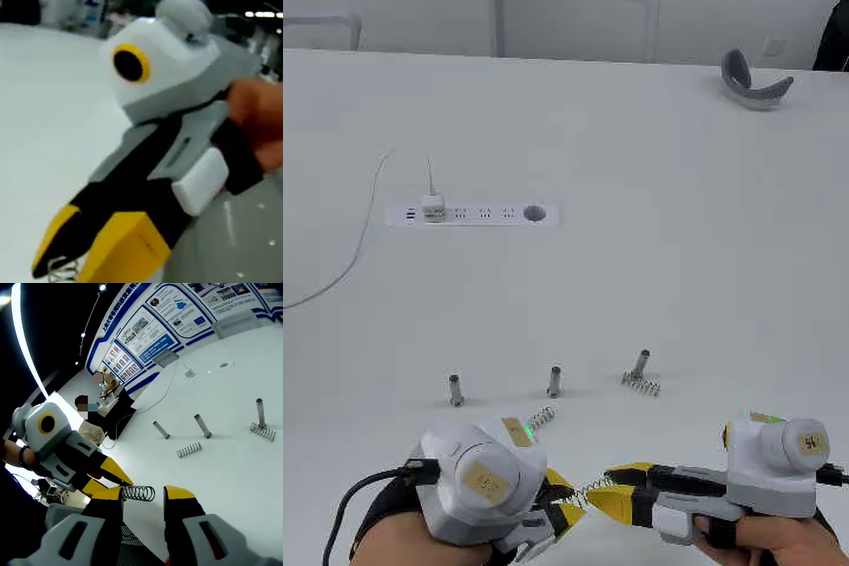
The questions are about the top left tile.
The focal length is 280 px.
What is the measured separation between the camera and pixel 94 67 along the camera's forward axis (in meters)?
0.93

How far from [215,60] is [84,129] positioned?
0.36 metres

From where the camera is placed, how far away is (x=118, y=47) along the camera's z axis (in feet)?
0.56

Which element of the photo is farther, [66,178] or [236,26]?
[236,26]

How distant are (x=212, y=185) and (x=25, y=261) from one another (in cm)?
18.8

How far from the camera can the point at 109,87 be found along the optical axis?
76.4 centimetres

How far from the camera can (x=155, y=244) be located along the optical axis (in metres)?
0.13

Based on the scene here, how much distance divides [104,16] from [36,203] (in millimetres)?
3761

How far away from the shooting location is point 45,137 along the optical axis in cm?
42.8

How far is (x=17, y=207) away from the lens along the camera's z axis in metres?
0.28

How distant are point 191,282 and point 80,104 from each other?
438 mm

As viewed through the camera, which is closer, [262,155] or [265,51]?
[262,155]

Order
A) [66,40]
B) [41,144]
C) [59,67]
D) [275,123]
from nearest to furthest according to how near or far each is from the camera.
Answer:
[275,123]
[41,144]
[59,67]
[66,40]

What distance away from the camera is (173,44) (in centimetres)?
16.0

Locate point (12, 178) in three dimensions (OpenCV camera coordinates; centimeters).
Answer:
(-15.9, 4.4, 31.6)

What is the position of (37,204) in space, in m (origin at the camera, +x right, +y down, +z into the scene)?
(-0.117, 0.071, 0.293)

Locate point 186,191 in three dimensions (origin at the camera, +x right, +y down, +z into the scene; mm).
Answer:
(22, 23, 131)

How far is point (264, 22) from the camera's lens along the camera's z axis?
527.1 cm

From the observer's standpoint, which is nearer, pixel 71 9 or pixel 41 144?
pixel 41 144

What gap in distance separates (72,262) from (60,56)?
0.93 m

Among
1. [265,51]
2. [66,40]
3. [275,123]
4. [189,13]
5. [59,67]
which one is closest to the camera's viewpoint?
[189,13]

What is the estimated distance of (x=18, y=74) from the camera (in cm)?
67.4

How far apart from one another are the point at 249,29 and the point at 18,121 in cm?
616.1
